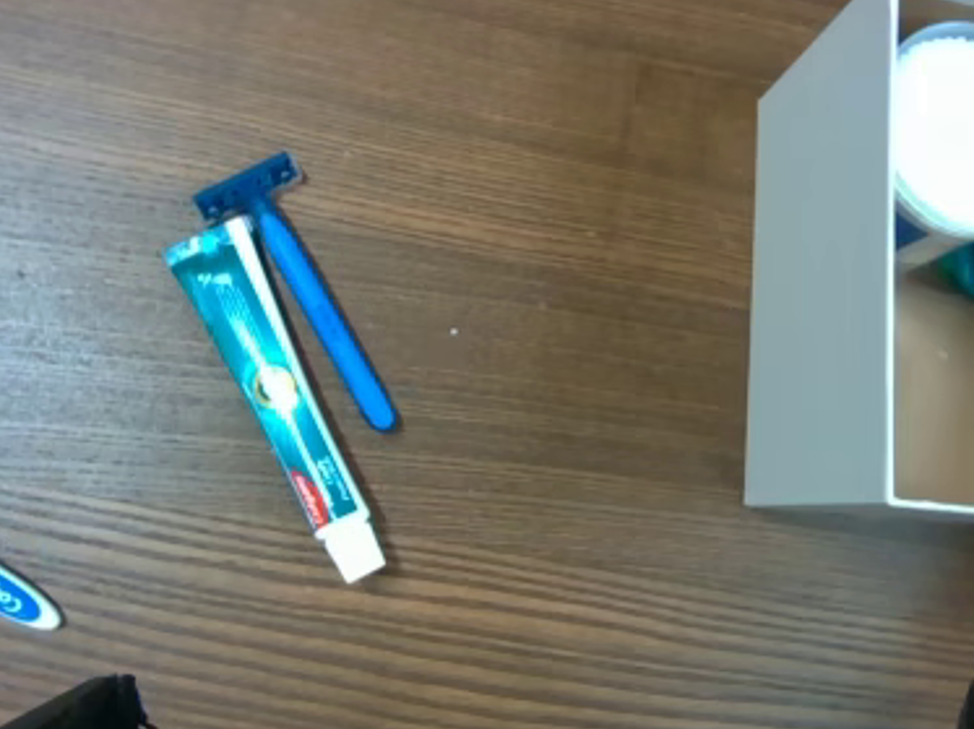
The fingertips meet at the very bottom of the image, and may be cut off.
alignment offset from the gripper axis to the blue razor at (x=243, y=196): left by 11.8 centimetres, up by 0.7 centimetres
the blue razor at (x=243, y=196) range from camera: 32.4 centimetres
